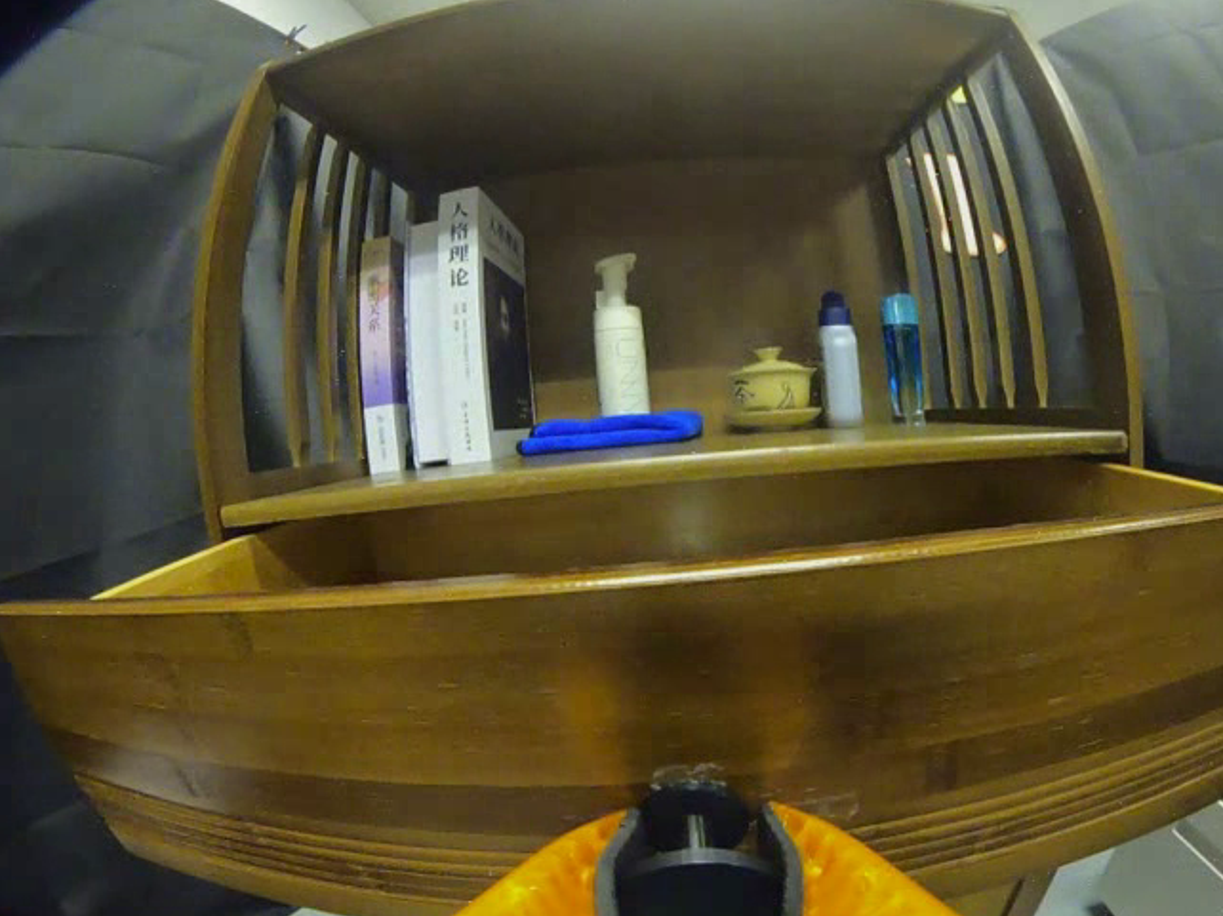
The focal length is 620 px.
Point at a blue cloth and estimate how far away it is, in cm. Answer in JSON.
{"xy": [559, 437], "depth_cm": 47.9}
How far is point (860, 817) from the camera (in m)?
0.141
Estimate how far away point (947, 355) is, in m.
0.522
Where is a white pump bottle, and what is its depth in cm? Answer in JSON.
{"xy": [618, 318], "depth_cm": 50.2}
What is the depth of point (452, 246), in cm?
41.3
